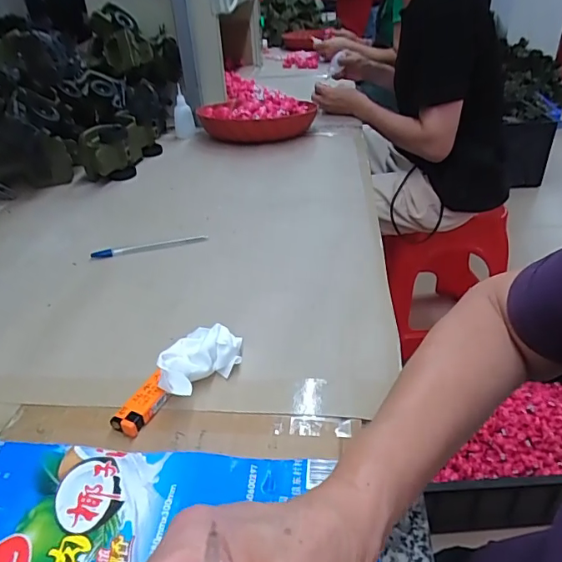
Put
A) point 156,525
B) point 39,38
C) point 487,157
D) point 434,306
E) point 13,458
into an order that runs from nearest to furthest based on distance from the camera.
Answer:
point 156,525 → point 13,458 → point 39,38 → point 487,157 → point 434,306

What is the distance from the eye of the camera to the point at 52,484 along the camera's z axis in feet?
1.069

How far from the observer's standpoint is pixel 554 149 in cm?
246.7

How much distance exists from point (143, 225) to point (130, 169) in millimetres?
202

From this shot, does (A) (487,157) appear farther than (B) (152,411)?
Yes

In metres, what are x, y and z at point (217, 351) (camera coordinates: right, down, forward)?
(-0.053, 0.059, 0.400)

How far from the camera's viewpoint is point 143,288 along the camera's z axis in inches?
20.88

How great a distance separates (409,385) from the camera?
0.304 meters

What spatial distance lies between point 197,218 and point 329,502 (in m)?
0.493

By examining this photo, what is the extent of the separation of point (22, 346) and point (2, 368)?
28mm

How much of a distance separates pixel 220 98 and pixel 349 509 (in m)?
0.988

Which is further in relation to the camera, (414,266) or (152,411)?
(414,266)

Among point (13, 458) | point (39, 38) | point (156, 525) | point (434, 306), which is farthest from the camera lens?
point (434, 306)

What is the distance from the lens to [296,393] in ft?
1.263

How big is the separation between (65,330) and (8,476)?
0.535 feet

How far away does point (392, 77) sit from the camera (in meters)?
1.278

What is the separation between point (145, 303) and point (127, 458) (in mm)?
203

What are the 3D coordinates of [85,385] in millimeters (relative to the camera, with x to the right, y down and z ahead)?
(-168, 90, 409)

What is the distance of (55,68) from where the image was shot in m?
0.672

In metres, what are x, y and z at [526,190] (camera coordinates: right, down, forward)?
(1.221, -0.450, 2.374)

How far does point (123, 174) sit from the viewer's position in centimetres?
78.4

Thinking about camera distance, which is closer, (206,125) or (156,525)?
(156,525)

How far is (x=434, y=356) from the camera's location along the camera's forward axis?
12.62 inches
